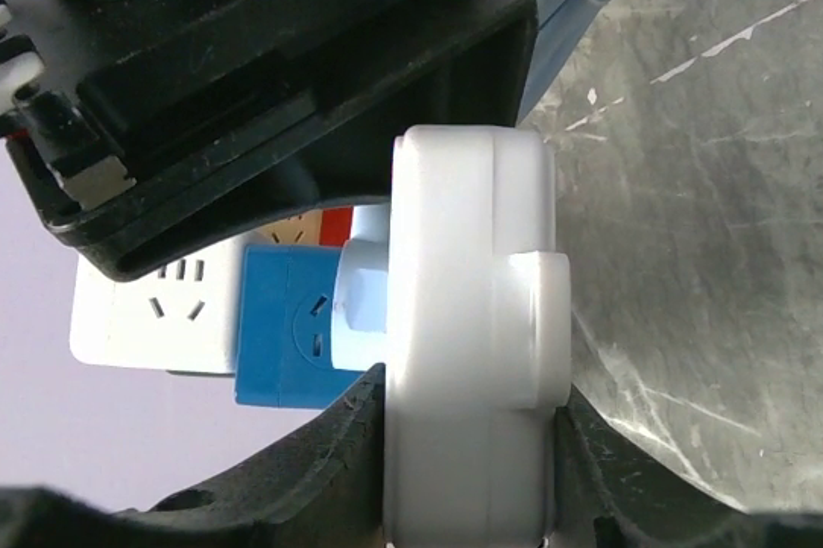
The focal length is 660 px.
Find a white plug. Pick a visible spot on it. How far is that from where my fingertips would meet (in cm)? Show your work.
Where the fingertips would meet: at (477, 386), depth: about 14.9 cm
White plug: at (154, 324), depth: about 22.3 cm
Forward = object depth - fingertip depth = 22.3 - 14.9 = 7.4 cm
Right of the fingertips: about -11.4 cm
Down from the fingertips: about -1.2 cm
Distance = sqrt(forward^2 + right^2 + down^2) = sqrt(7.4^2 + (-11.4)^2 + (-1.2)^2) = 13.6 cm
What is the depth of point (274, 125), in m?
0.12
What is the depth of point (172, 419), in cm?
59.6
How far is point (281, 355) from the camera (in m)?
0.23
